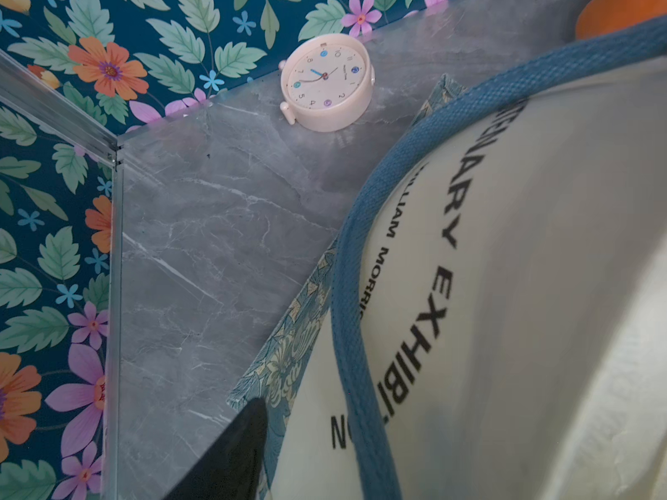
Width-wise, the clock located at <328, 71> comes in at 12.8 centimetres.
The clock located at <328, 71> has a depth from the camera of 38.7 centimetres.
